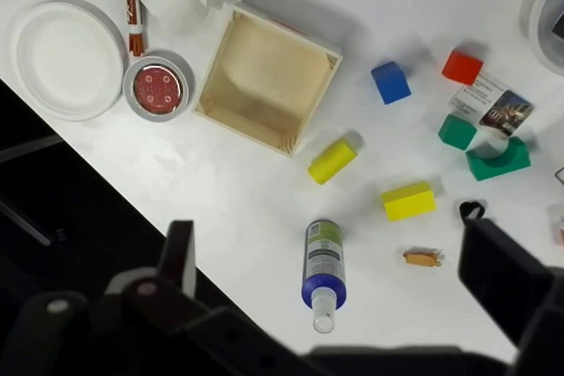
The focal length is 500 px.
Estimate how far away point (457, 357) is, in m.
0.096
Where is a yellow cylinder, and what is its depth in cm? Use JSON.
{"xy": [332, 161], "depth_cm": 62.0}
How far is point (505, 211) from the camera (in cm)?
63.5
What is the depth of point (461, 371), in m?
0.091
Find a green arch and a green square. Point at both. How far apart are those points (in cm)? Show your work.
Green arch: pixel (504, 165), depth ≈ 58.1 cm
Green square: pixel (458, 132), depth ≈ 57.6 cm
Difference in the image plane ≈ 6.7 cm
Depth difference = 58.1 − 57.6 = 0.5 cm
Distance = √(difference in the image plane² + depth difference²) = √(6.7² + 0.5²) = 6.7 cm
